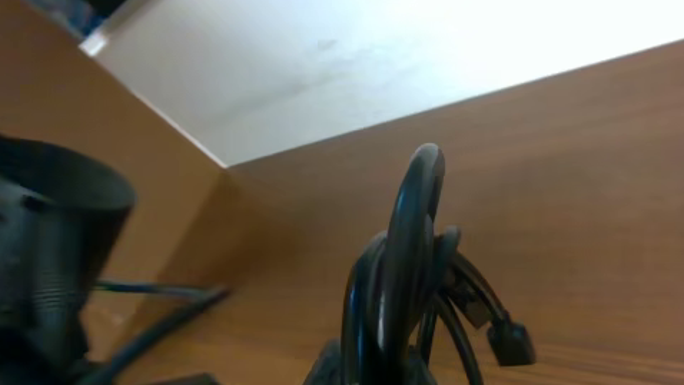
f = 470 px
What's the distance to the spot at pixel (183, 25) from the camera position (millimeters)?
around 826 mm
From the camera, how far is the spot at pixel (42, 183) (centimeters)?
around 19.4 cm
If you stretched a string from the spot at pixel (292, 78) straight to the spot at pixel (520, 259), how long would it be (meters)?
around 0.525 m
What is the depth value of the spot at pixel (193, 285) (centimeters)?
around 88.8 cm
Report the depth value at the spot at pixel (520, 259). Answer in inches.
around 18.4 in
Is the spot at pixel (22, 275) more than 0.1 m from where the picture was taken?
yes
